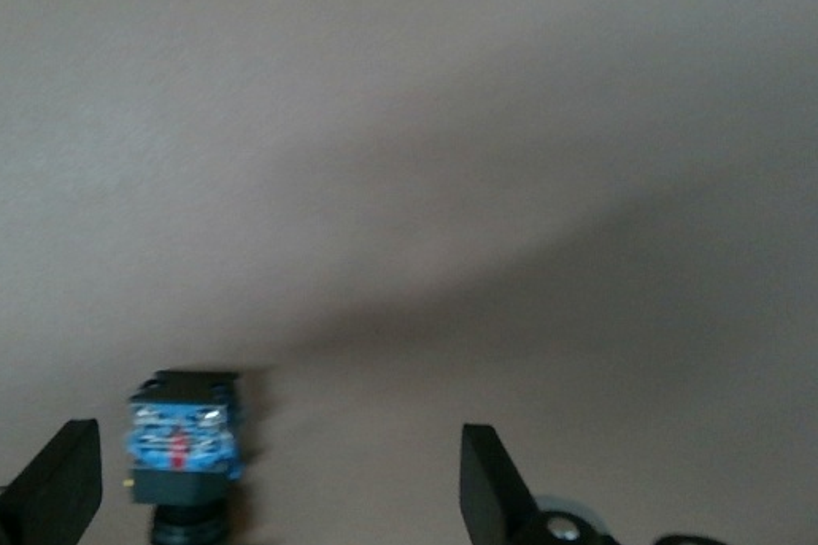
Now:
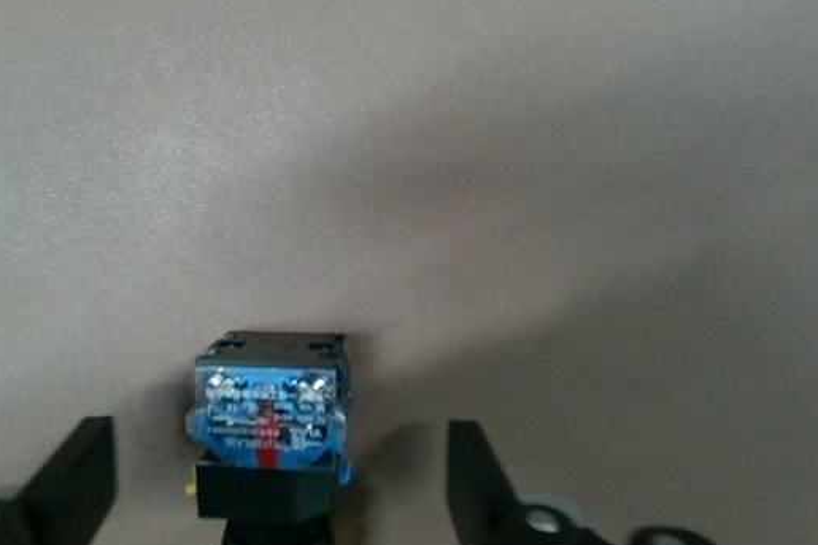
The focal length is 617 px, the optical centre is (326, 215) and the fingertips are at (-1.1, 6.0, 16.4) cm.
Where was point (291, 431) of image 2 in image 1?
[194, 446]
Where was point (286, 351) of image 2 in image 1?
[194, 391]
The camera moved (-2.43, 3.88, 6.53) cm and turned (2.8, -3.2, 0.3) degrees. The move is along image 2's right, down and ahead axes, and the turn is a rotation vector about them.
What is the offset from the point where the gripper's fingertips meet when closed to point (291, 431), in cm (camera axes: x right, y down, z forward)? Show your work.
Same point in image 1: (194, 446)
Lens distortion: small
Without the rotation = (194, 446) rotated by (-2.8, 3.2, -0.3) degrees = (229, 479)
Parallax in x = 229 - 291 = -62 px
Pixels from centre = 229 - 326 = -97 px
Depth = (focal length * move right - pixels from centre * move ahead) / parallax = (617 * (-2.43) - (-97) * 6.53) / (-62) = (-1499.31 - (-633.41)) / (-62) = -865.9 / (-62) = 14.0 cm
Right of the camera = (x - centre x) * depth / focal length = (291 - 326) * 14.0 / 617 = -0.8 cm
Down from the camera = (y - centre y) * depth / focal length = (431 - 215) * 14.0 / 617 = 4.9 cm
From the fingertips = (right, down, depth) - fingertips = (-0.8, 4.9, 14.0) - (-1.1, 6.0, 16.4) = (0.3, -1.1, -2.4) cm
Between the fingers? maybe
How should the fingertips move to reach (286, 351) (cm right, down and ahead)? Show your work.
Same point in image 1: (194, 391)
Lens distortion: small
Without the rotation = (194, 391) rotated by (-2.8, 3.2, -0.3) degrees = (229, 423)
Parallax in y = 423 - 351 = 72 px
Pixels from centre = 423 - 215 = 208 px
Depth = (focal length * move down - pixels from centre * move ahead) / parallax = (617 * 3.88 - 208 * 6.53) / 72 = (2393.96 - 1358.24) / 72 = 1035.72 / 72 = 14.4 cm
Right of the camera = (x - centre x) * depth / focal length = (286 - 326) * 14.4 / 617 = -0.9 cm
Down from the camera = (y - centre y) * depth / focal length = (351 - 215) * 14.4 / 617 = 3.2 cm
From the fingertips = (right, down, depth) - fingertips = (-0.9, 3.2, 14.4) - (-1.1, 6.0, 16.4) = (0.2, -2.8, -2.0) cm
Between the fingers? no
